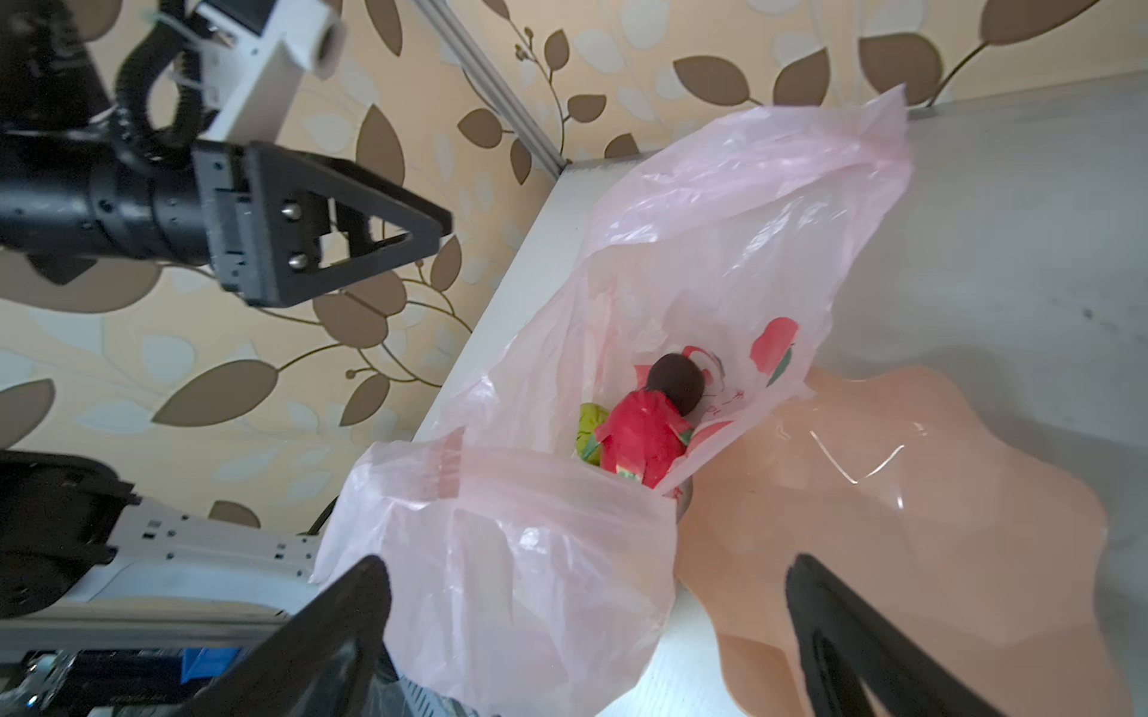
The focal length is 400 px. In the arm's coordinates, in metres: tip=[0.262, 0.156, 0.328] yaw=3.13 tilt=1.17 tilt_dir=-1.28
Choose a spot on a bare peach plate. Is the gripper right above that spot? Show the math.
Bare peach plate: at (901, 527)
Going straight down, the gripper lands at: (815, 634)
Gap right in the picture ≈ 0.079 m
Gap up in the picture ≈ 0.063 m
Picture right, in the arm's axes = (cos(yaw), sin(yaw)) = (cos(3.13), sin(3.13)) = (-1.000, 0.012)
Picture up, in the arm's axes = (-sin(yaw), cos(yaw)) = (-0.012, -1.000)
Move = gap right × picture right + gap up × picture up = 0.079 × (-1.000, 0.012) + 0.063 × (-0.012, -1.000) = (-0.080, -0.062) m
Target = tip + move = (0.262, 0.156) + (-0.080, -0.062) = (0.182, 0.094) m
Length of the move = √((-0.080)² + (-0.062)²) = 0.101 m
Lined up (within 0.02 m)? 0.101 ≥ 0.02, so no
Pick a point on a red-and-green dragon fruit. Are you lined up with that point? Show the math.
Red-and-green dragon fruit: at (643, 441)
Going straight down, the gripper lands at: (815, 634)
Gap right in the picture ≈ -0.090 m
Gap up in the picture ≈ 0.139 m
Picture right, in the arm's axes = (cos(yaw), sin(yaw)) = (cos(3.13), sin(3.13)) = (-1.000, 0.012)
Picture up, in the arm's axes = (-sin(yaw), cos(yaw)) = (-0.012, -1.000)
Move = gap right × picture right + gap up × picture up = -0.090 × (-1.000, 0.012) + 0.139 × (-0.012, -1.000) = (0.088, -0.140) m
Target = tip + move = (0.262, 0.156) + (0.088, -0.140) = (0.350, 0.016) m
Length of the move = √(0.088² + (-0.140)²) = 0.165 m
Lined up (within 0.02 m)? 0.165 ≥ 0.02, so no
